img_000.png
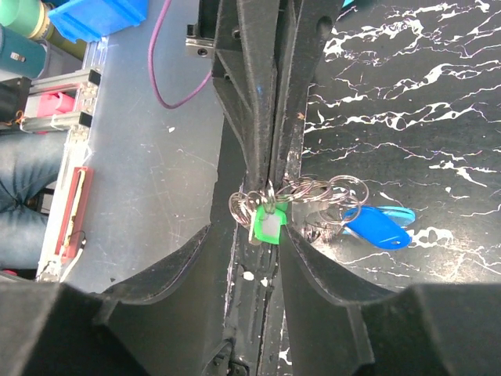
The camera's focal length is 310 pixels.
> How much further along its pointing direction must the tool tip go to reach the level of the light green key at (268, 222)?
Around 0.013m.
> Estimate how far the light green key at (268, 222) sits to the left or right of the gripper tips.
Right by 0.011m.
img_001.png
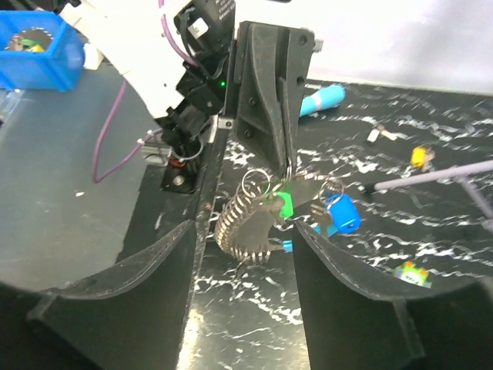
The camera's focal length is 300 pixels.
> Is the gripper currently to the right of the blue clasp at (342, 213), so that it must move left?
Nope.
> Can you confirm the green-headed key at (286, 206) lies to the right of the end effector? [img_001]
Yep.
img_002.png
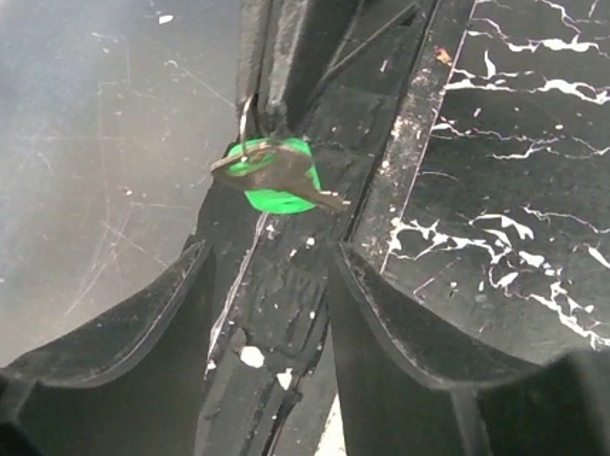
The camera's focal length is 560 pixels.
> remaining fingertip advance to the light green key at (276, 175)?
Around 0.014m.
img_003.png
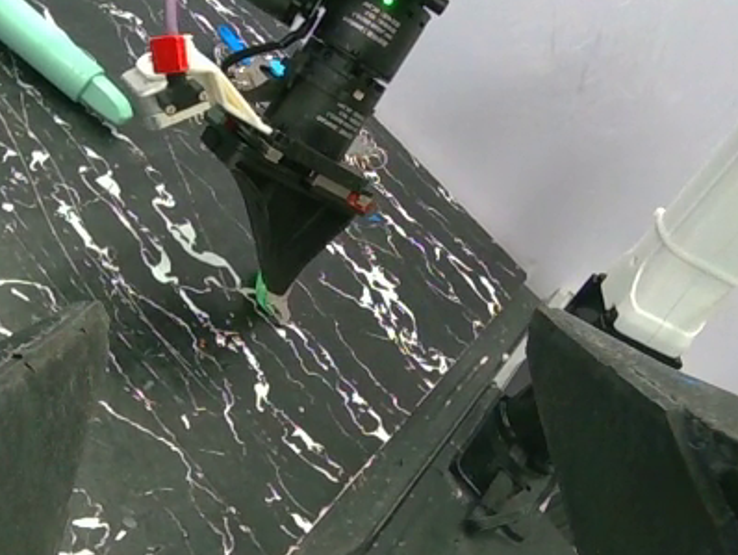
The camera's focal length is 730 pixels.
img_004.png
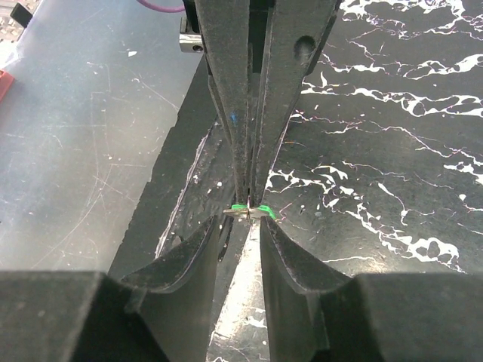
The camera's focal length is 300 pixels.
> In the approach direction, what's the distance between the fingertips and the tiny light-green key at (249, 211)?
Around 0.007m.
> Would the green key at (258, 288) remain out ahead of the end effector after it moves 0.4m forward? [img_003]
Nope.
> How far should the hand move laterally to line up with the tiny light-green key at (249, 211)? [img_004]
Right by 0.005m.
